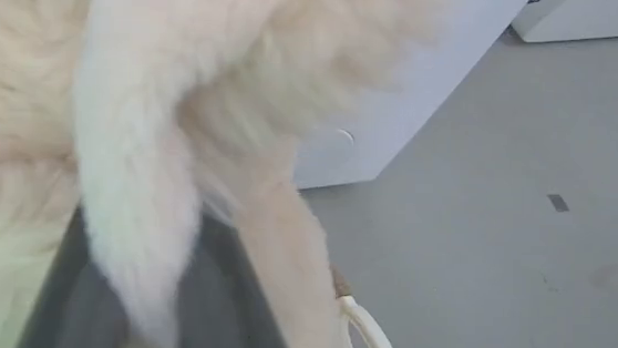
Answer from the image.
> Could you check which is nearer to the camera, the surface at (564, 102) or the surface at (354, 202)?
The surface at (354, 202)
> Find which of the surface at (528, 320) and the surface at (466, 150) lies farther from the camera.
The surface at (466, 150)
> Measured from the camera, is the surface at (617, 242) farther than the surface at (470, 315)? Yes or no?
Yes
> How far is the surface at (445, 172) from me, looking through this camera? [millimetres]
Approximately 649 mm
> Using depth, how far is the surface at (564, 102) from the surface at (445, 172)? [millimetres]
Approximately 220 mm
